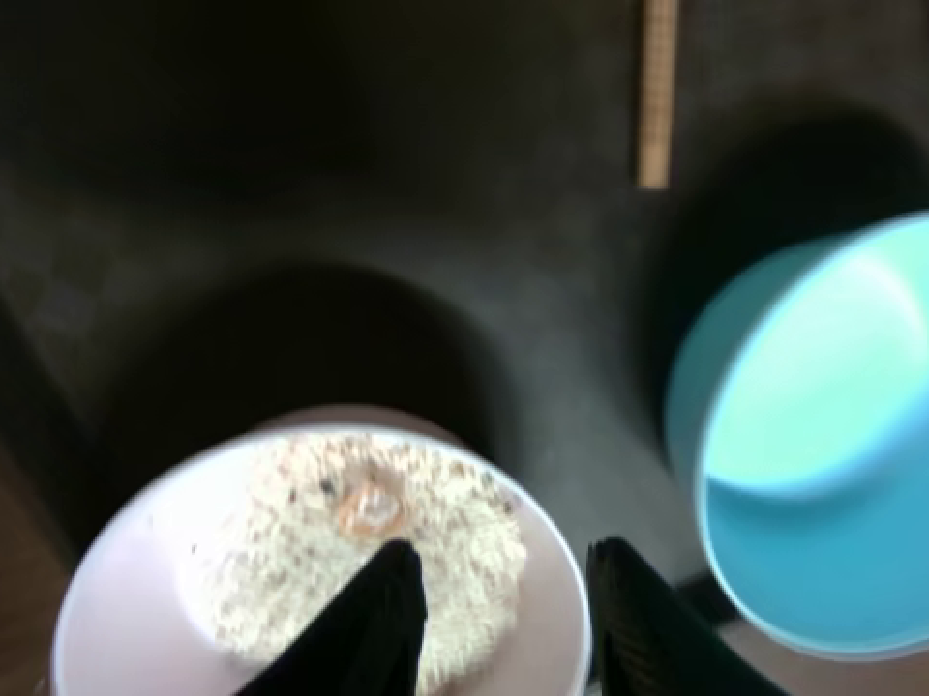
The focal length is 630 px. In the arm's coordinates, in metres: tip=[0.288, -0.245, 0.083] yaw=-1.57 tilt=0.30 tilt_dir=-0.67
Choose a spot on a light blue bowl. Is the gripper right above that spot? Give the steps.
Light blue bowl: at (891, 395)
Spot straight below the gripper: (436, 400)
Error right in the picture ~ 0.143 m
Error up in the picture ~ -0.003 m
Picture right, in the arm's axes = (cos(yaw), sin(yaw)) = (cos(-1.57), sin(-1.57)) = (0.001, -1.000)
Picture up, in the arm's axes = (-sin(yaw), cos(yaw)) = (1.000, 0.001)
Move = error right * picture right + error up * picture up = 0.143 * (0.001, -1.000) + (-0.003) * (1.000, 0.001) = (-0.003, -0.143) m
Goal = tip + move = (0.288, -0.245) + (-0.003, -0.143) = (0.285, -0.388) m
Length of the move = sqrt((-0.003)**2 + (-0.143)**2) = 0.143 m
Lined up (within 0.02 m)? 0.143 >= 0.02, so no
